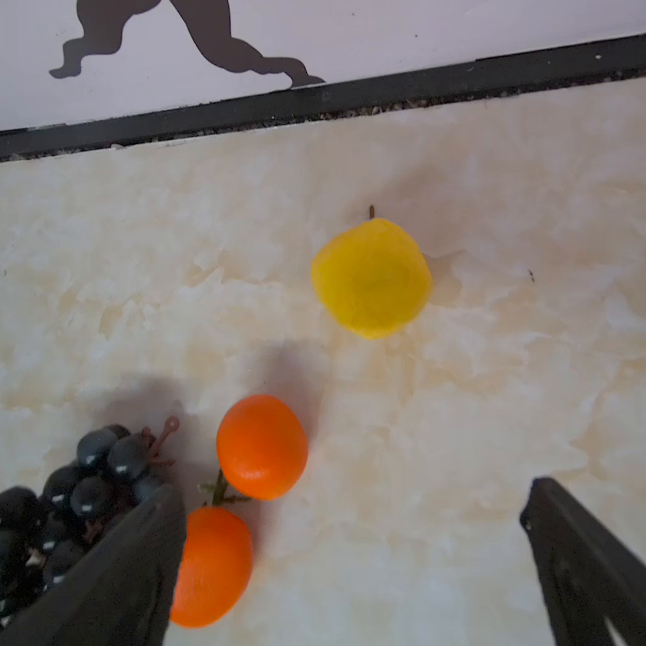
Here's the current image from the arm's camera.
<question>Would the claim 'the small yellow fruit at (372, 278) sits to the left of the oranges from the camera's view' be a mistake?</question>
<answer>yes</answer>
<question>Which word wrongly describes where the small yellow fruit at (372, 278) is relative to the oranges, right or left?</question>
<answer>left</answer>
